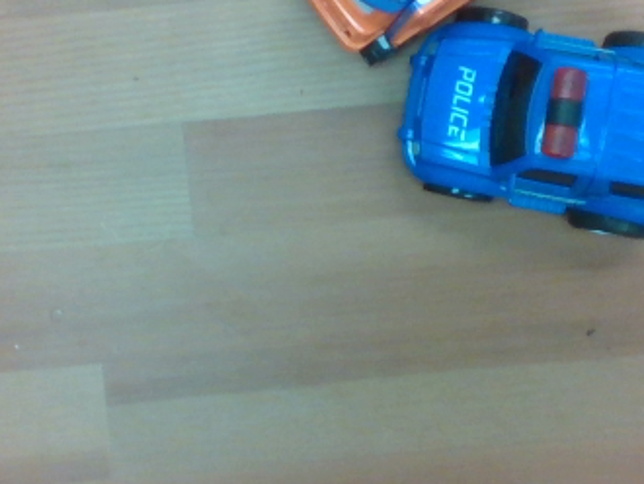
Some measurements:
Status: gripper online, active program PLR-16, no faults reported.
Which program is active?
The active program is PLR-16.

How do the blue police car at (557, 125) and point (303, 443) compare, which is closer to the camera? Return JSON.
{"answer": "blue police car at (557, 125)"}

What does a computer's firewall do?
It filters network traffic to block unwanted connections.

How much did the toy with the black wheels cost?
I can't tell its price from the photo.

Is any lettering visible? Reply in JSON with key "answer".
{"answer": "yes"}

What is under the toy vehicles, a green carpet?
No, a wood-look surface.

